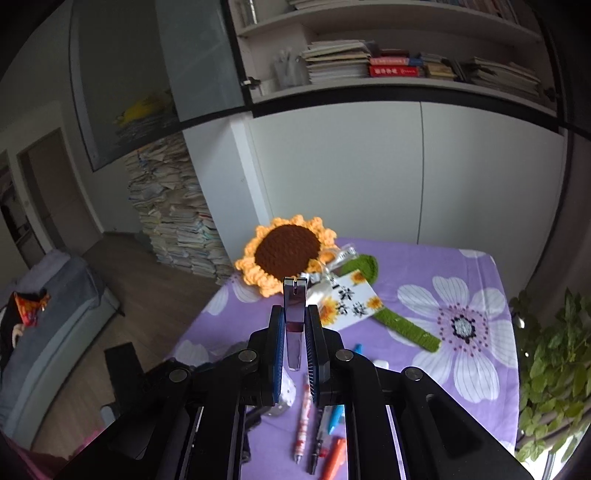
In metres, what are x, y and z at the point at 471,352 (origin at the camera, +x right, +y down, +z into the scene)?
(0.269, 0.151, 0.243)

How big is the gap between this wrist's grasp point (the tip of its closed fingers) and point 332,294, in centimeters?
24.6

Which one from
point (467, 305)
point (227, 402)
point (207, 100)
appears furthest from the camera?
point (207, 100)

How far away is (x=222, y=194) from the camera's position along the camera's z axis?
2.602ft

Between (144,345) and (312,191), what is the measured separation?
1164 millimetres

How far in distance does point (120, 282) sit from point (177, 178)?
1.240 meters

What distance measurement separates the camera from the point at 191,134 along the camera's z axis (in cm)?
67.3

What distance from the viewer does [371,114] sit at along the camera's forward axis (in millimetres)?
497

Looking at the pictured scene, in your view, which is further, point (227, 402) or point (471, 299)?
point (471, 299)

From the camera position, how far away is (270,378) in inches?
2.78

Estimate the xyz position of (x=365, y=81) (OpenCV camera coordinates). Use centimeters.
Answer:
(19.0, -45.3, 45.7)

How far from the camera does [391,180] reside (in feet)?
1.942

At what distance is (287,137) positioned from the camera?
2.072 feet

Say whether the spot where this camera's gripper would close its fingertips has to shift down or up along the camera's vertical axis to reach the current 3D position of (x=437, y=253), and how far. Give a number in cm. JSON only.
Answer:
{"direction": "up", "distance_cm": 3.5}

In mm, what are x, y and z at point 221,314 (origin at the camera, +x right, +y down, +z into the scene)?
(-141, 121, 415)

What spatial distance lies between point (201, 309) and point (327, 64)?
1245mm

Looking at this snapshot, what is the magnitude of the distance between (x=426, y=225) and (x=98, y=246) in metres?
3.721

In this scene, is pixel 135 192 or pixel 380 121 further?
pixel 135 192

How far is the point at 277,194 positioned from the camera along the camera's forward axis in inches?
30.74

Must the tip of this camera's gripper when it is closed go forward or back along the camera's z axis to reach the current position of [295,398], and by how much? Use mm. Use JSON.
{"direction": "forward", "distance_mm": 135}

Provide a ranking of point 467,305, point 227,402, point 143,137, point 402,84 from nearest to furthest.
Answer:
point 227,402 < point 467,305 < point 143,137 < point 402,84

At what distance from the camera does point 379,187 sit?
24.46 inches

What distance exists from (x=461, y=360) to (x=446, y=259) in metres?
0.236

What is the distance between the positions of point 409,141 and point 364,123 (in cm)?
13.1

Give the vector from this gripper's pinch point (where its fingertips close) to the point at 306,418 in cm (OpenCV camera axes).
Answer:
(1.5, 17.4, 10.3)

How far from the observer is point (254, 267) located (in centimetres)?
43.2

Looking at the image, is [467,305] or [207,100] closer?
[467,305]
